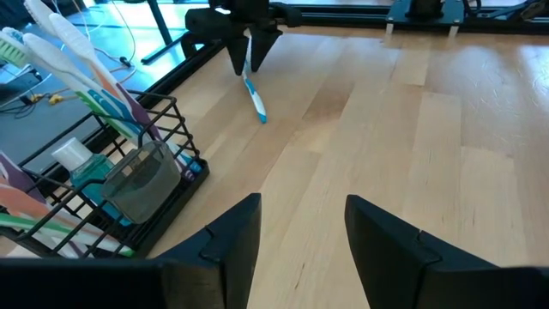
how far forward must the claw go to be level with the white cap at (73, 154)
4.8in
Please report the left/right offset of the white cap at (73, 154) from the gripper.
left: 7.2in
